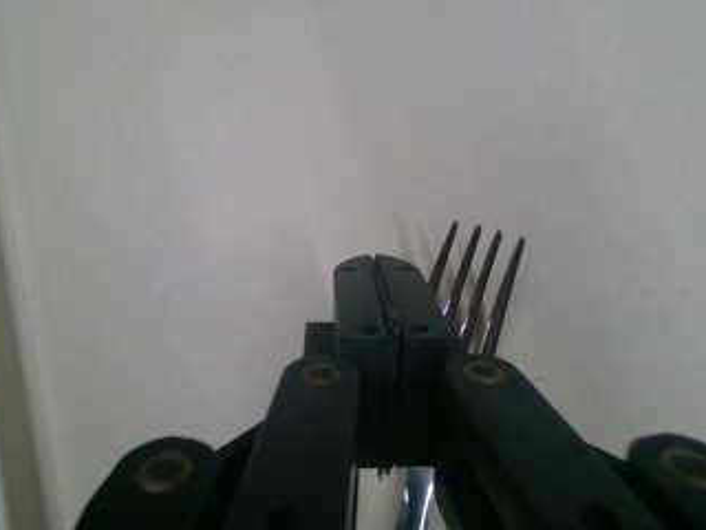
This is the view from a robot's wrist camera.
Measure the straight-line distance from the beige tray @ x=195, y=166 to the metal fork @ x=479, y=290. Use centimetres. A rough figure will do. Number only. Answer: 9
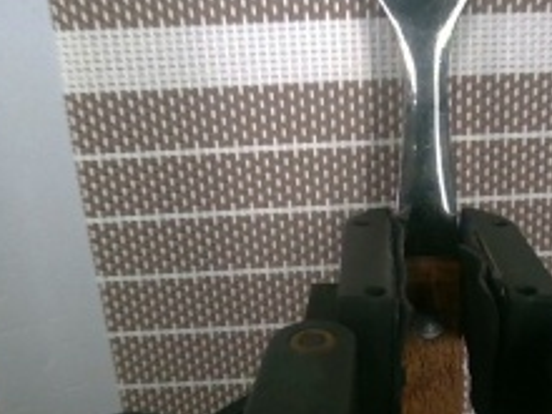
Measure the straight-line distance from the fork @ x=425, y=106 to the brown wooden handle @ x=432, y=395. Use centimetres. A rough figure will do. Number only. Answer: 5
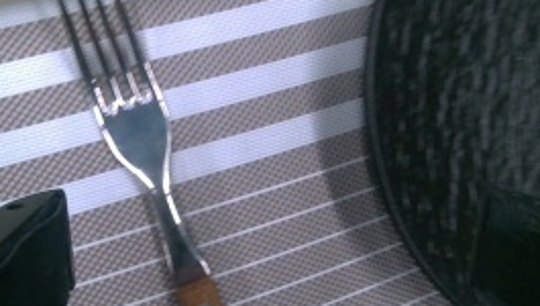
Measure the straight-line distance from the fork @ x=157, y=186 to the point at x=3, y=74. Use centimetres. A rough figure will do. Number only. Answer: 6
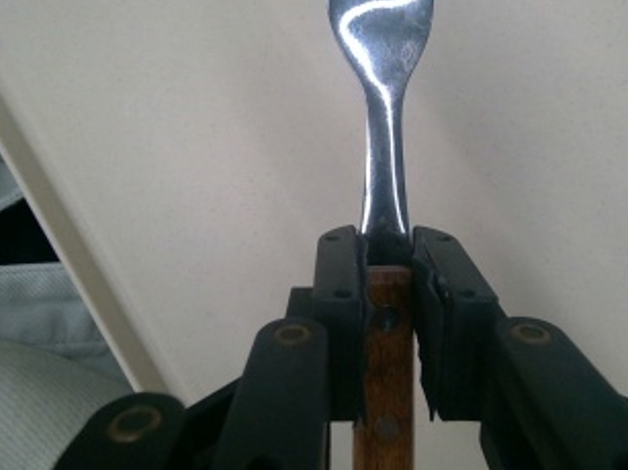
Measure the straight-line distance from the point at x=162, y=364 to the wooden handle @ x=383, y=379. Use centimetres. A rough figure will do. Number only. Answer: 12
